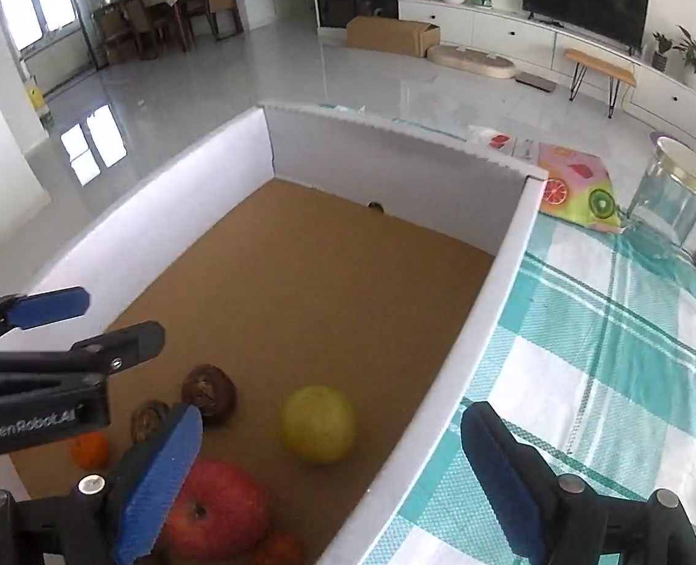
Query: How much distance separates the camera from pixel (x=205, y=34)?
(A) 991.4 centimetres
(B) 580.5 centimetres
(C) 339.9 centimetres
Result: (C)
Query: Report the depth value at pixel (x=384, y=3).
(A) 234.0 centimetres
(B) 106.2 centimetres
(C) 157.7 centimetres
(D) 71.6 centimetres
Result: (A)
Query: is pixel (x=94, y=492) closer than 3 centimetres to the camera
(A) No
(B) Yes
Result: (A)
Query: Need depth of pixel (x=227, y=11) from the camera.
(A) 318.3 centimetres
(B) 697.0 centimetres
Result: (A)
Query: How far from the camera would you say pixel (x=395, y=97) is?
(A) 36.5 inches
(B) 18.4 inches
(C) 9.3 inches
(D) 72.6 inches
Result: (D)
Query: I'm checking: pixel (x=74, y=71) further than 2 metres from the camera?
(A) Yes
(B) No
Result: (A)
